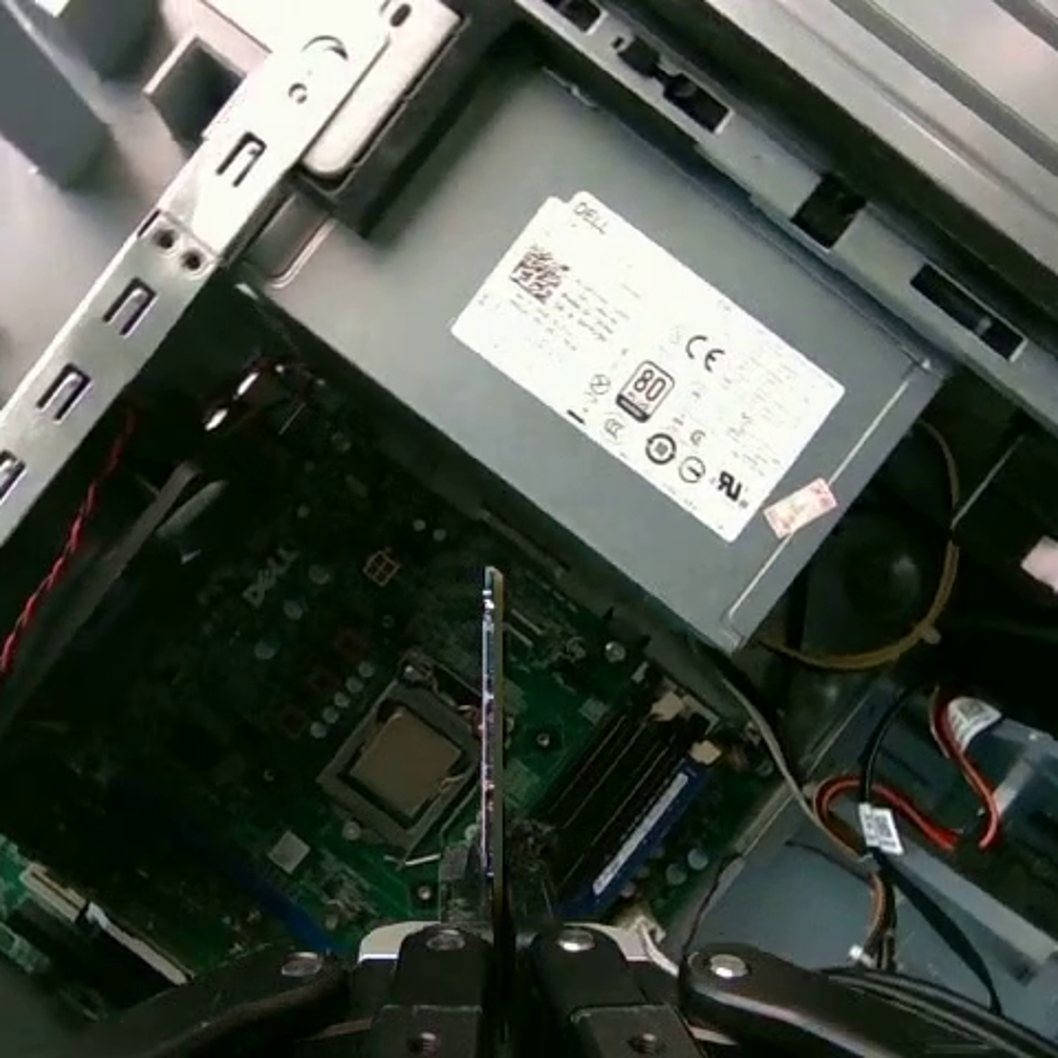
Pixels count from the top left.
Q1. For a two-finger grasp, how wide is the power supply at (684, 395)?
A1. Approximately 0.081 m.

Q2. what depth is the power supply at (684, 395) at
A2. Approximately 0.191 m.

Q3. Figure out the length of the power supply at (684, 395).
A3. Approximately 0.118 m.

